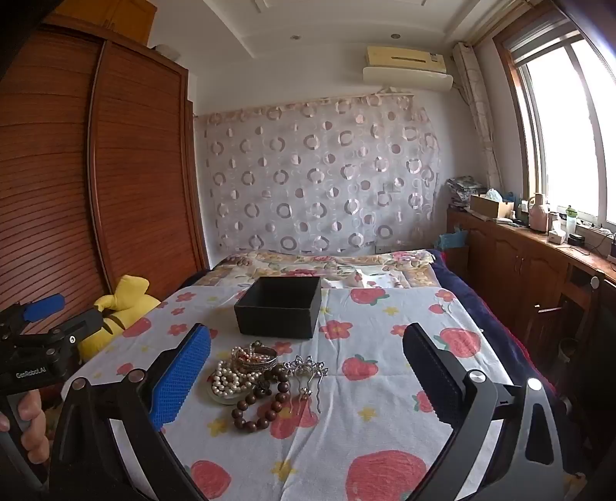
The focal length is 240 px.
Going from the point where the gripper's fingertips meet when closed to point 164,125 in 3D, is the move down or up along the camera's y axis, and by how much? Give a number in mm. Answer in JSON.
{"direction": "up", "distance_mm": 788}

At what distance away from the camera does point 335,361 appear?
12.14 inches

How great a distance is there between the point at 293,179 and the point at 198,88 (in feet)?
5.167

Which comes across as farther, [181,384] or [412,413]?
[412,413]

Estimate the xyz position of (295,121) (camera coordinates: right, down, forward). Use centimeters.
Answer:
(-10.4, -127.2, 192.9)

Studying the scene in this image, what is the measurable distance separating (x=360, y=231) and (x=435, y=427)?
208.7 cm

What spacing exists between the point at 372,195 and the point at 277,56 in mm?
1741

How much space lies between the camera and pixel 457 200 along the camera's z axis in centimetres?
183.5

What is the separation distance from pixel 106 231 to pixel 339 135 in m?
1.934

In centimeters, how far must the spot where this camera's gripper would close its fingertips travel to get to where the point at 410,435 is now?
18.5

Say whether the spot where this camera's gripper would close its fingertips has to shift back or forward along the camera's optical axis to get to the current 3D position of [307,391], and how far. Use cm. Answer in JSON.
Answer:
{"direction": "forward", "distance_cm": 13.1}

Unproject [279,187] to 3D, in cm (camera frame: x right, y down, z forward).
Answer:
(-26.0, -67.3, 214.4)

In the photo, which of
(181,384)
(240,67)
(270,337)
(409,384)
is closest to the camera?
(181,384)

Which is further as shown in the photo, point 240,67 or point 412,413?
point 240,67

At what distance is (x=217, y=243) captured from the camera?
239.2 centimetres

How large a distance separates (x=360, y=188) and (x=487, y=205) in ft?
3.714

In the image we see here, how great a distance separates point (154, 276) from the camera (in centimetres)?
101.1

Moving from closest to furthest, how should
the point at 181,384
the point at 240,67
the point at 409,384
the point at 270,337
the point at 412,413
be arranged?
the point at 181,384 → the point at 412,413 → the point at 409,384 → the point at 270,337 → the point at 240,67

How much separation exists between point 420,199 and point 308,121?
49.57 inches

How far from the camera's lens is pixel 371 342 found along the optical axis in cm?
34.0

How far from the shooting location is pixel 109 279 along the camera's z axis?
2.335ft

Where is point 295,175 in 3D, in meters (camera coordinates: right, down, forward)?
(-0.111, -0.772, 2.093)

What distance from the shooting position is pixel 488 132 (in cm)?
137.6

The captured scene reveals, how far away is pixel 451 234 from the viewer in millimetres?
1646

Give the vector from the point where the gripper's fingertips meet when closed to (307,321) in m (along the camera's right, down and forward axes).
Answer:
(-0.001, 0.056, 0.222)

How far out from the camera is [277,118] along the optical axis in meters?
1.934

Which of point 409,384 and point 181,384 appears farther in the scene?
point 409,384
